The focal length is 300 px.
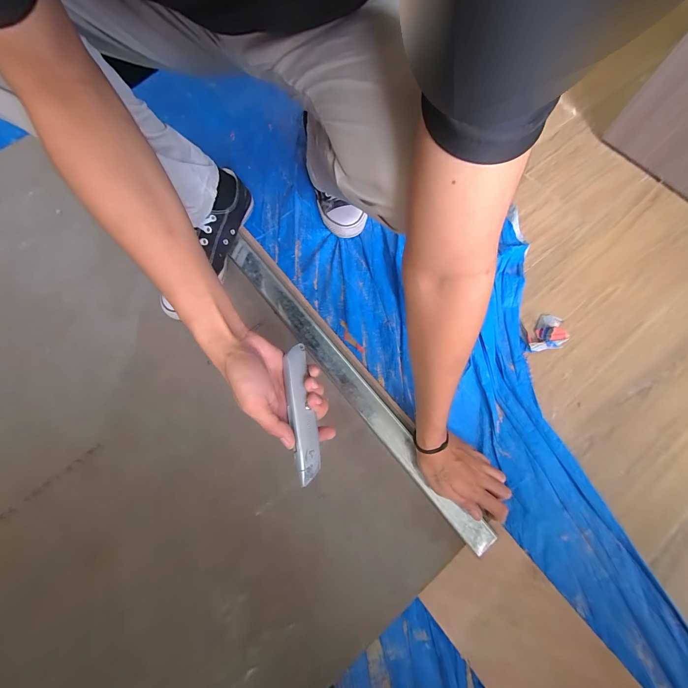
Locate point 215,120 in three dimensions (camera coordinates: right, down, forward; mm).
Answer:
(-293, -512, 691)

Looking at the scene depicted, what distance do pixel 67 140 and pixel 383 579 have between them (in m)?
0.546

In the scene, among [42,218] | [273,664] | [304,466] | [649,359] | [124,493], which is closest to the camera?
[304,466]

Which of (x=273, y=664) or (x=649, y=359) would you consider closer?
(x=273, y=664)

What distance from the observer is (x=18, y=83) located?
20.9 cm

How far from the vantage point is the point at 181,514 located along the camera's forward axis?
416 millimetres

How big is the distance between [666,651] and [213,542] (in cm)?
57.1

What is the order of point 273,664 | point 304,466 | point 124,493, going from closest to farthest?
point 304,466 < point 273,664 < point 124,493

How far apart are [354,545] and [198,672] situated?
0.232 m

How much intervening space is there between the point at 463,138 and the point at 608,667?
0.574 m

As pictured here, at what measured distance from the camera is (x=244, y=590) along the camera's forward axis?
38.6cm

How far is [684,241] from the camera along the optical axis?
1.843 ft

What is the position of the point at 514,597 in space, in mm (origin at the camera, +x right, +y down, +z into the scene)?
(209, 311, 371)

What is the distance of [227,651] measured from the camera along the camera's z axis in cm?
37.1

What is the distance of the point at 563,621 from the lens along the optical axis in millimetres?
365

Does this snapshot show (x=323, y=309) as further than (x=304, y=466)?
Yes

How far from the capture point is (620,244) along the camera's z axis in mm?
564

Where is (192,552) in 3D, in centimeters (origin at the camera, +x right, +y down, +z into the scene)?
(-20.2, 27.7, 40.1)

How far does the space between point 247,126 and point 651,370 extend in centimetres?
88.3

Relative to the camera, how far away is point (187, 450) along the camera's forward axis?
445 millimetres

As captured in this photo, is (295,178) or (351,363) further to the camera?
(295,178)

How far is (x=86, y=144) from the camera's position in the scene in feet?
0.763

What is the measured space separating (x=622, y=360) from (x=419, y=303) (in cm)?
44.8
